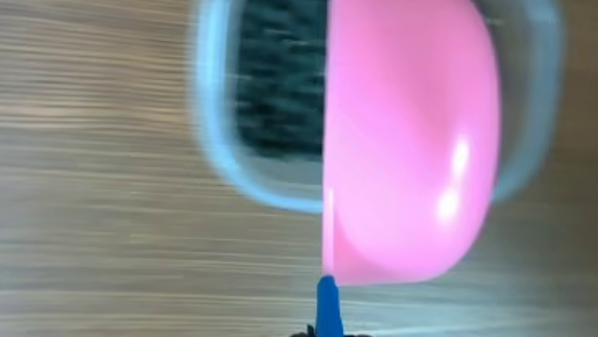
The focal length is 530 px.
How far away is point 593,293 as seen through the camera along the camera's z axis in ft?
1.24

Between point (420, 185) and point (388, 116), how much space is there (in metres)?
0.01

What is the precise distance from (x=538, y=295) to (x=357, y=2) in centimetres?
32.4

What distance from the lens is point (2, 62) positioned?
25.5cm

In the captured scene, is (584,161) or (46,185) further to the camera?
(584,161)

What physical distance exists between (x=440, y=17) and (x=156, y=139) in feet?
0.65

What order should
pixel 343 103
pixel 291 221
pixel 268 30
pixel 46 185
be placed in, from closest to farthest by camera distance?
pixel 343 103 < pixel 268 30 < pixel 46 185 < pixel 291 221

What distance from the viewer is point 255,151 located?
23.7 cm

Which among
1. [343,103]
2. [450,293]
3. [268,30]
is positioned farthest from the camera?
[450,293]

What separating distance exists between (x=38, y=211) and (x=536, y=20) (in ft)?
0.85

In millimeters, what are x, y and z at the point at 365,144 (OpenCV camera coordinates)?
(13, -5, 104)

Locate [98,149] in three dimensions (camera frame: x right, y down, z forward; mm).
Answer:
(-100, -9, 273)

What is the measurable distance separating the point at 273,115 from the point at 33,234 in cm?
13.9

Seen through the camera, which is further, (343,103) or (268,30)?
(268,30)

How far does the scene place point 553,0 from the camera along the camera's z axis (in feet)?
1.04

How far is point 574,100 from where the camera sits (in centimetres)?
33.8

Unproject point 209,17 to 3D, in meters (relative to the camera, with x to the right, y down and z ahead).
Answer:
(-0.033, -0.057, 0.203)

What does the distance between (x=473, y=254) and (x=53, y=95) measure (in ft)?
0.86

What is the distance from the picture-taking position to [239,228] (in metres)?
0.30

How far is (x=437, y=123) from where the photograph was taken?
0.10m

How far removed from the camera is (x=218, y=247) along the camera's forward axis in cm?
29.9

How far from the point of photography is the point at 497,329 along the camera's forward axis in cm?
36.2

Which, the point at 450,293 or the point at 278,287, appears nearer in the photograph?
the point at 278,287
